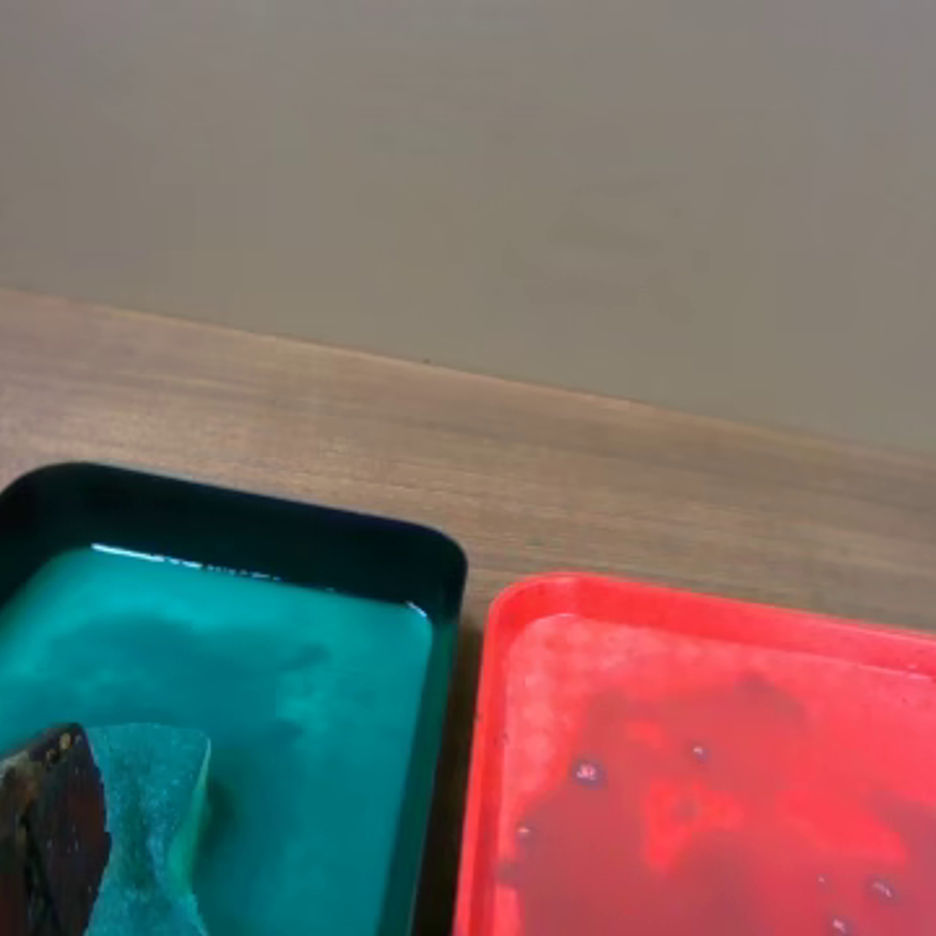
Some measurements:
Measured sideways from the fingers, the position of the sponge at <157, 783> is 11.4cm to the left.
The distance between the lens and the sponge at <157, 783> is 26.0cm.
The end-effector-frame vertical offset from the gripper line to the sponge at <157, 783> comes out to 13.0cm down.
